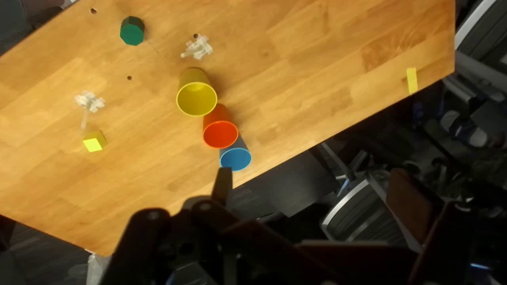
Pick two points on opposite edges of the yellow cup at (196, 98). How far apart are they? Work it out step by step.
Physical size ~ 9.5 cm
Edge pixels: (194, 116), (201, 69)
Apparent size = sqrt((201 - 194)**2 + (116 - 69)**2) = 48 px
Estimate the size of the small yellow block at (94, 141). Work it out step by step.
Physical size ~ 4.2 cm
Edge pixels: (90, 132), (99, 150)
Apparent size = sqrt((99 - 90)**2 + (150 - 132)**2) = 20 px
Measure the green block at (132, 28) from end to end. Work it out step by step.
Physical size ~ 4.9 cm
Edge pixels: (130, 44), (134, 17)
Apparent size = sqrt((134 - 130)**2 + (44 - 17)**2) = 27 px
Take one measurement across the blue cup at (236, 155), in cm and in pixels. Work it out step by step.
Physical size ~ 7.8 cm
Edge pixels: (221, 166), (247, 148)
Apparent size = sqrt((247 - 221)**2 + (166 - 148)**2) = 32 px
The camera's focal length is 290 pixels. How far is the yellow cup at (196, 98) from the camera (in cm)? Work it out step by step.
Distance from the camera = focal length * physical size / apparent size = 290 * 9.5 / 48 = 57.4 cm
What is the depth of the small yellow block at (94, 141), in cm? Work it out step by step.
Distance from the camera = focal length * physical size / apparent size = 290 * 4.2 / 20 = 60.9 cm
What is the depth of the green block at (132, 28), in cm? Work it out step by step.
Distance from the camera = focal length * physical size / apparent size = 290 * 4.9 / 27 = 52.6 cm
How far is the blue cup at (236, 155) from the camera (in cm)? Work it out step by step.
Distance from the camera = focal length * physical size / apparent size = 290 * 7.8 / 32 = 70.7 cm
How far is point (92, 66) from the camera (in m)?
0.56
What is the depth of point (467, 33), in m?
0.94
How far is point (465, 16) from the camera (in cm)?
100.4
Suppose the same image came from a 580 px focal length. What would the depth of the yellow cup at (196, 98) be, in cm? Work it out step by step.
Distance from the camera = focal length * physical size / apparent size = 580 * 9.5 / 48 = 114.8 cm
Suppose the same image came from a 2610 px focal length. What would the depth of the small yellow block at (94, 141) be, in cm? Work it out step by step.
Distance from the camera = focal length * physical size / apparent size = 2610 * 4.2 / 20 = 548.1 cm
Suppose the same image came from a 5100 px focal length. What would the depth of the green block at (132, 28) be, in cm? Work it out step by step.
Distance from the camera = focal length * physical size / apparent size = 5100 * 4.9 / 27 = 925.6 cm
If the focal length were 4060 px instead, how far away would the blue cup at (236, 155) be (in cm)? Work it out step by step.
Distance from the camera = focal length * physical size / apparent size = 4060 * 7.8 / 32 = 989.6 cm
